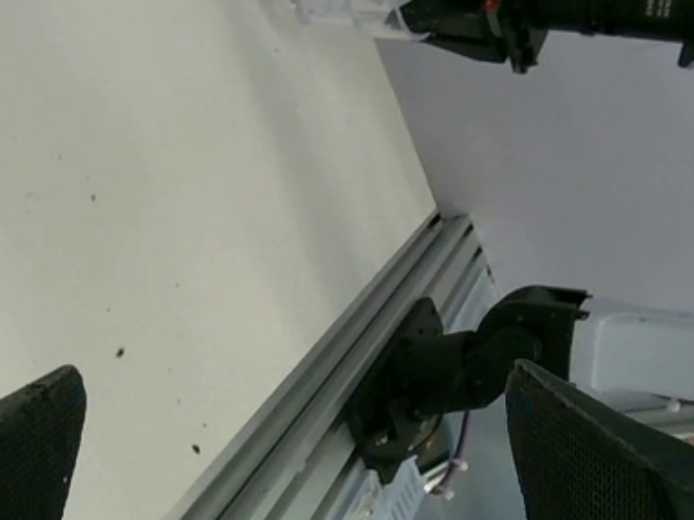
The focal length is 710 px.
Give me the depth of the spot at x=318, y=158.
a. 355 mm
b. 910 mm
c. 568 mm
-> c.
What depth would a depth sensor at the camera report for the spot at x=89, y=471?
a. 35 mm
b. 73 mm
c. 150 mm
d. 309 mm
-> d.
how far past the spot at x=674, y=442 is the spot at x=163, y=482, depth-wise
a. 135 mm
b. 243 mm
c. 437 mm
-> b.
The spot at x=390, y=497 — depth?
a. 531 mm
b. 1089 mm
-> a.
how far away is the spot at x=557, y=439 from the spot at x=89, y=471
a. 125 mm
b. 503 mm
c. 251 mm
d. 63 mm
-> c.
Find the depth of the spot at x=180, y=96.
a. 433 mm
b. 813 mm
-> a.
